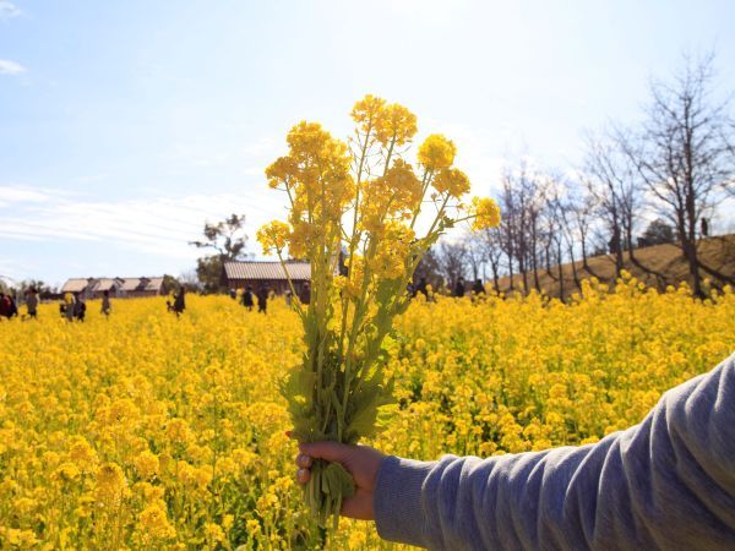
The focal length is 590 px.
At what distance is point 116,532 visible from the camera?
270 centimetres

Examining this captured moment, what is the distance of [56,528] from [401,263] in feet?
8.32

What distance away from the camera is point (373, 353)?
1.53m

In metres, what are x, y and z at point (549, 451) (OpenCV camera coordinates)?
(0.37, 0.36, 1.19)

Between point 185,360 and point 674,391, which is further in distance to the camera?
point 185,360

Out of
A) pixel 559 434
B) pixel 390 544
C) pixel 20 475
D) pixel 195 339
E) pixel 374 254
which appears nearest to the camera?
pixel 374 254

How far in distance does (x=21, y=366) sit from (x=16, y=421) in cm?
315

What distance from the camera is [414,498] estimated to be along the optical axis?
4.45 ft

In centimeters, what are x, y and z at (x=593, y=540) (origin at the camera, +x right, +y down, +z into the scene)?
(37, 43, 96)

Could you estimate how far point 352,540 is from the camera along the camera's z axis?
8.64ft

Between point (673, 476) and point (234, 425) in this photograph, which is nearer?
point (673, 476)

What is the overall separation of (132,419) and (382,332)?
216 centimetres

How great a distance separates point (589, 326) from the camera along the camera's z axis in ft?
29.1

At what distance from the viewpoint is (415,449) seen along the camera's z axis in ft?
13.8

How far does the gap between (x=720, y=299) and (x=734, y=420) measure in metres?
12.6

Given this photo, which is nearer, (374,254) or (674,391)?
(674,391)

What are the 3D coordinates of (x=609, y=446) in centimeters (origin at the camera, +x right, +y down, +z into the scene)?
(43, 30, 104)

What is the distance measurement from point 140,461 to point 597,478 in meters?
2.43

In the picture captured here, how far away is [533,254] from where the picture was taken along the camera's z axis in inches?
1625

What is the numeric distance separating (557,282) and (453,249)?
32274 mm

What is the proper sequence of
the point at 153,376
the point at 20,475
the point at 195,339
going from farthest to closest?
1. the point at 195,339
2. the point at 153,376
3. the point at 20,475

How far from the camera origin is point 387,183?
1.55 m

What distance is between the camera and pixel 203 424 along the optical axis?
4316 millimetres
